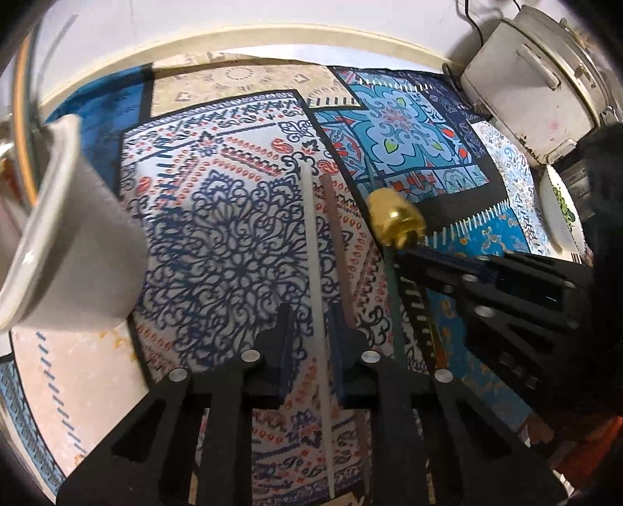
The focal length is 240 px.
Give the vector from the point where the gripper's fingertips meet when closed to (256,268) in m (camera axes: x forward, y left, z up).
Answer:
(0.008, 0.032, 0.024)

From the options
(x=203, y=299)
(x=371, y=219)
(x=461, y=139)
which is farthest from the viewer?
(x=461, y=139)

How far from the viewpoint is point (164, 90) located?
0.560ft

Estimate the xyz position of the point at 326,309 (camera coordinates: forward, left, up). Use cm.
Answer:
(14.0, -0.9, -3.5)

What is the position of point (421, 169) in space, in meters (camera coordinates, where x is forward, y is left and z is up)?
(0.197, -0.102, 0.076)

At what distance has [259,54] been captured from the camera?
0.194 metres

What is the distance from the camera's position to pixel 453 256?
0.129 m

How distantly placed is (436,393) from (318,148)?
17.9 cm

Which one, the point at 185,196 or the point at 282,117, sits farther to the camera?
the point at 282,117

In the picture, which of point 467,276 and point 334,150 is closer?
point 467,276

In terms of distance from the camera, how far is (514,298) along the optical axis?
0.079 metres

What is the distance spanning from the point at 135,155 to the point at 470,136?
375 mm

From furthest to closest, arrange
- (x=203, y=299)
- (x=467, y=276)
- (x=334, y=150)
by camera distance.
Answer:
(x=334, y=150)
(x=203, y=299)
(x=467, y=276)

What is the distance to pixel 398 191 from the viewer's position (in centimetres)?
18.4

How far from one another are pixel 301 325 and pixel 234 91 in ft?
0.708

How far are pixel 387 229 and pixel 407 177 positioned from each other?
3.10 inches

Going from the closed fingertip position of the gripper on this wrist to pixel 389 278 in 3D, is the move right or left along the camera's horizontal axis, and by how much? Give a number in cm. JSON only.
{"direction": "right", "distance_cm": 5.3}

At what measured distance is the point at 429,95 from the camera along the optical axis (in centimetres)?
25.8

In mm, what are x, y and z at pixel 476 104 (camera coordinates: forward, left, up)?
(274, -276, 247)

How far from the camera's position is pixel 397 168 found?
0.628 feet

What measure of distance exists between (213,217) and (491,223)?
0.868 feet

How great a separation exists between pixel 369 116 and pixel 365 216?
122mm

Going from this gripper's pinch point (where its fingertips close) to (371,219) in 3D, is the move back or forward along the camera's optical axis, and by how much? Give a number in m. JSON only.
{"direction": "forward", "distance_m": 0.026}

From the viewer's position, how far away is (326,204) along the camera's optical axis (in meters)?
0.164

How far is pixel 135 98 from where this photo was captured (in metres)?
0.161

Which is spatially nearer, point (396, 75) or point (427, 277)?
point (427, 277)

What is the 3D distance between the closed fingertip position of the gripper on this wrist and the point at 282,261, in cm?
3.6
